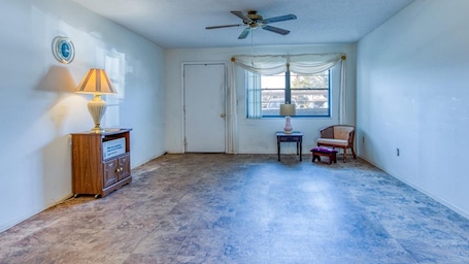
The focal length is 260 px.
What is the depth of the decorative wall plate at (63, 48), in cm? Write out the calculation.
Opposite edges: (63, 36), (63, 64)
Real span ≈ 33.3 cm
Apparent span = 64 - 36 = 28 px
Depth = focal length · real span / apparent span = 260 · 33.3 / 28 = 309.2 cm
